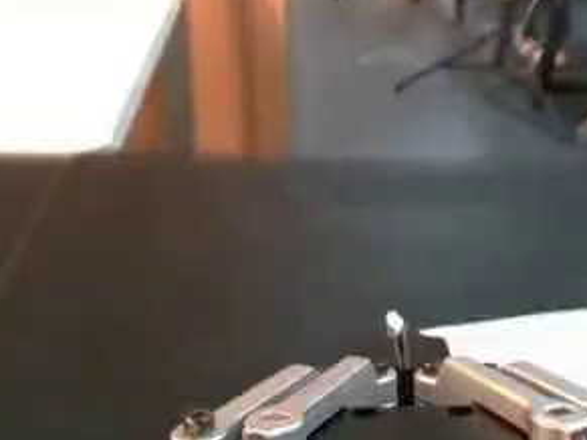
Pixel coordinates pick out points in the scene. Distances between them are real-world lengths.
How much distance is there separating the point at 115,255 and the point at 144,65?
0.271 m

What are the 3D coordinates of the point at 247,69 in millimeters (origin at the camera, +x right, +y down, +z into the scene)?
(-64, -219, 970)

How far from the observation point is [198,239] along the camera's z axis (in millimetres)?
400

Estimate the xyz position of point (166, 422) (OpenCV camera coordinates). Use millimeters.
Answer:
(-54, 87, 301)

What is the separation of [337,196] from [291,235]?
0.049 m

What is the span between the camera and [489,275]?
0.372m

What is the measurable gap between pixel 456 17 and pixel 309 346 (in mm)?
3058

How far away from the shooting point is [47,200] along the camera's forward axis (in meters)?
0.430

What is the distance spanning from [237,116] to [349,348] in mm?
741

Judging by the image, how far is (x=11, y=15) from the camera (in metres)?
0.695

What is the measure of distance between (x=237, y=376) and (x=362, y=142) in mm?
1912

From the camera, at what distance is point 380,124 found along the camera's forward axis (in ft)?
7.478

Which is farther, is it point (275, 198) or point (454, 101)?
point (454, 101)

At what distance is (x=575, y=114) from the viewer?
2315mm

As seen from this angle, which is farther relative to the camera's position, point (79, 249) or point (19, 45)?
point (19, 45)

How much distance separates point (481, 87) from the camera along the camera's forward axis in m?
2.495

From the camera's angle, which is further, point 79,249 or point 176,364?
point 79,249

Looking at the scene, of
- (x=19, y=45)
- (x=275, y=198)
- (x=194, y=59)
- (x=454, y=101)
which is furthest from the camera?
(x=454, y=101)

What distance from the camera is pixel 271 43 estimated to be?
909 mm

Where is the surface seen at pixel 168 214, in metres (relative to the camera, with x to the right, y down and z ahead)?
(-0.075, -0.004, 0.418)

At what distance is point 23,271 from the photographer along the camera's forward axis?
379 millimetres

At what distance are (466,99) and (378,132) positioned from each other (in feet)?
1.402

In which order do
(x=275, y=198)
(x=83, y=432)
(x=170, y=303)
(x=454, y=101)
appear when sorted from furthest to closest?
(x=454, y=101) → (x=275, y=198) → (x=170, y=303) → (x=83, y=432)
